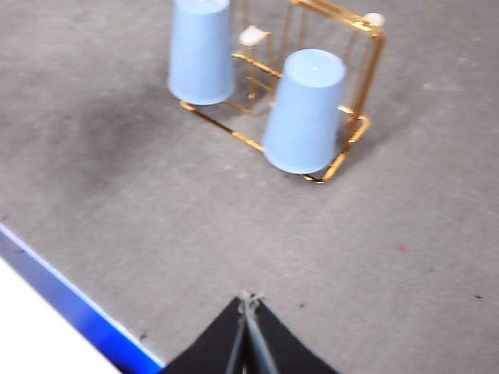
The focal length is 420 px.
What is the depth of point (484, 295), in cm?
44.8
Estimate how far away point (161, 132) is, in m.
0.547
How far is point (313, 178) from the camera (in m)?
0.515
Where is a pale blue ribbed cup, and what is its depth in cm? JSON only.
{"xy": [300, 137], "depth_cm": 43.1}
